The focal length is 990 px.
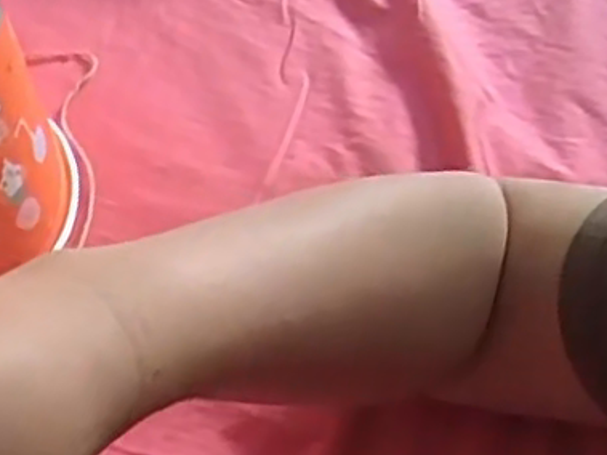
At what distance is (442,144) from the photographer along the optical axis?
0.484 meters

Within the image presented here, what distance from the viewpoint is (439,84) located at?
1.652ft

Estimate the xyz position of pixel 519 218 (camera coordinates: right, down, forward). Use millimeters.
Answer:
(80, -3, 363)

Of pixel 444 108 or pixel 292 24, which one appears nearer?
pixel 444 108

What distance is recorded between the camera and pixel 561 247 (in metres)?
0.357

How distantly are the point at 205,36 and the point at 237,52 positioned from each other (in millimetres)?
21

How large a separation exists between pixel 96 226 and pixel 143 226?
2.1 centimetres

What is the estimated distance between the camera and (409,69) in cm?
51.9

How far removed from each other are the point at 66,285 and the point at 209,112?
0.278 m

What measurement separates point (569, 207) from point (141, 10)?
287 mm

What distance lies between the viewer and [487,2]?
0.573 metres

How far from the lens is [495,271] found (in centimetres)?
34.8

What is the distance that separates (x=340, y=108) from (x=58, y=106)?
14.5cm

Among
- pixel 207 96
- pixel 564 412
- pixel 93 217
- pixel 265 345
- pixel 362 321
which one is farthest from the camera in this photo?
pixel 207 96

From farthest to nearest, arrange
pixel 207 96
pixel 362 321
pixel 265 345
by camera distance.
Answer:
pixel 207 96 → pixel 362 321 → pixel 265 345

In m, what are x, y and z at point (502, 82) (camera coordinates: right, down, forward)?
(0.107, -0.078, 0.529)

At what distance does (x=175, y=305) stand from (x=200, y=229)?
53mm

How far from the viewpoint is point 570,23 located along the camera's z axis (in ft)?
1.836

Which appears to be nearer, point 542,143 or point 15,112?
point 15,112

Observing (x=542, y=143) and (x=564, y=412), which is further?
(x=542, y=143)

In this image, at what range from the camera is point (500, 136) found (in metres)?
0.489

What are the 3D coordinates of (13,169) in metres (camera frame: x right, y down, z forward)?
(-0.119, -0.024, 0.405)

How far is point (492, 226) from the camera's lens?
352mm
